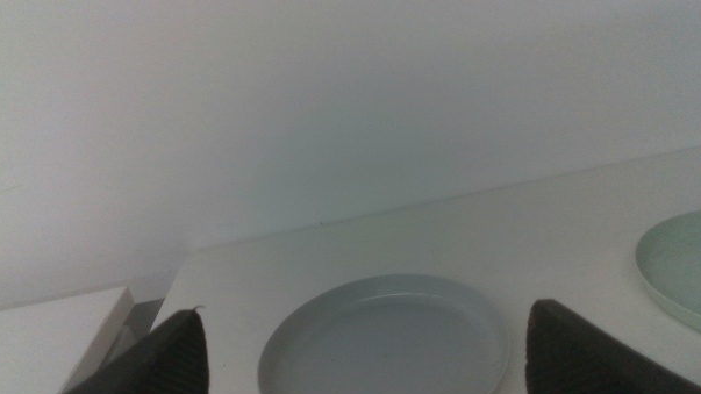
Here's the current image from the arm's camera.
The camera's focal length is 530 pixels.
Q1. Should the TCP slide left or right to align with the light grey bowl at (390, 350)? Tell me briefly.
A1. Right, that's it.

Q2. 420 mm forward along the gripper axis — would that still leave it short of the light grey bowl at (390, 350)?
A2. no

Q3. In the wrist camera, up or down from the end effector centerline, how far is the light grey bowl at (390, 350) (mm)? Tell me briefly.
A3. 179 mm down relative to the gripper axis.

